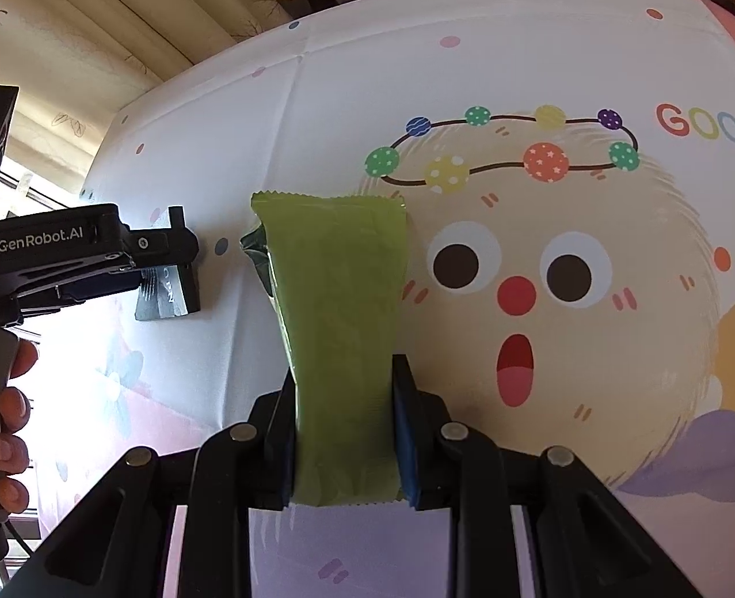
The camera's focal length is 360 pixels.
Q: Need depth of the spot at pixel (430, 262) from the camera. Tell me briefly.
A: 0.140 m, roughly.
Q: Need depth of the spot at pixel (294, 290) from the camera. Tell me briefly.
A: 0.092 m, roughly.
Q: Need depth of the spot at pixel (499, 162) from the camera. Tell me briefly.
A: 0.138 m, roughly.
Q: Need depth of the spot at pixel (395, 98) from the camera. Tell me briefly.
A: 0.168 m, roughly.
